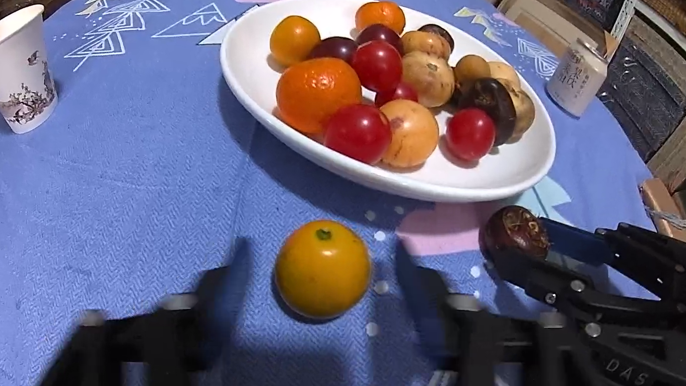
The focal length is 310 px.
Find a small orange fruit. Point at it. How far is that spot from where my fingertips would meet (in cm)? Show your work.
Where the fingertips would meet: pixel (320, 247), depth ≈ 13.1 cm
Small orange fruit: pixel (322, 269), depth ≈ 9.7 cm
Ahead = object depth - fingertip depth = 9.7 - 13.1 = -3.4 cm
Right of the fingertips ≈ 0.1 cm
Down from the fingertips ≈ -0.2 cm
Total distance = sqrt(ahead^2 + right^2 + down^2) = sqrt((-3.4)^2 + 0.1^2 + (-0.2)^2) = 3.4 cm
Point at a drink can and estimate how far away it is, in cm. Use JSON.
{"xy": [576, 79], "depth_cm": 25.8}
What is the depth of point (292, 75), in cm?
14.8
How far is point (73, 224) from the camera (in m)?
0.120
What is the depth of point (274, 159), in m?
0.169
